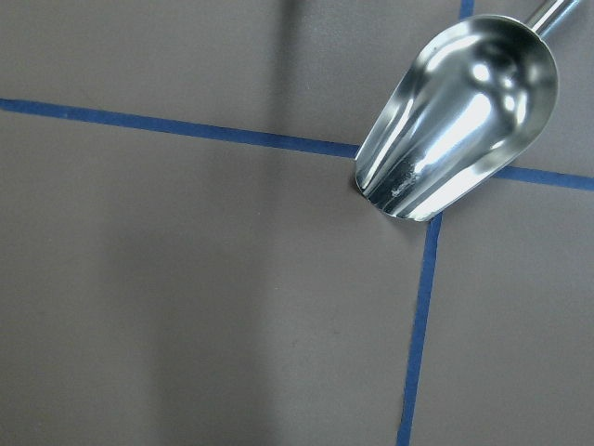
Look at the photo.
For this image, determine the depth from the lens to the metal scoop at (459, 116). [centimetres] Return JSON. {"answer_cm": 30}
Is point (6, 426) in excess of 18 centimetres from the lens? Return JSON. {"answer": true}
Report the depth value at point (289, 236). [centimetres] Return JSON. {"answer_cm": 33}
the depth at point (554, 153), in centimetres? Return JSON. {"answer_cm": 32}
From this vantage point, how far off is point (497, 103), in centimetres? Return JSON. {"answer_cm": 30}
